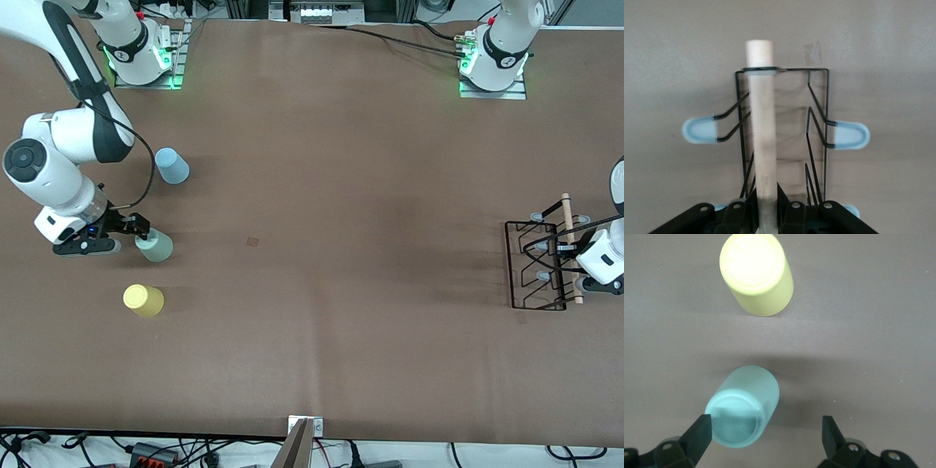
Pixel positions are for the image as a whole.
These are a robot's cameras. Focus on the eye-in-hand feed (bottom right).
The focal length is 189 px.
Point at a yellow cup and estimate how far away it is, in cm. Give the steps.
Pixel: (757, 273)
Endpoints: (726, 283), (787, 262)
Span in the image = sqrt((787 - 726)^2 + (283 - 262)^2) = 65 px
Actual span: about 5.6 cm
Distance = focal length * actual span / span in the image = 189 * 5.6 / 65 = 16.3 cm
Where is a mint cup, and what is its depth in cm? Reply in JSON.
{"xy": [744, 412], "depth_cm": 15.7}
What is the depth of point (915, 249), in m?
0.231
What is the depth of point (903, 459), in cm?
9.4
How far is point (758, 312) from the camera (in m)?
0.225
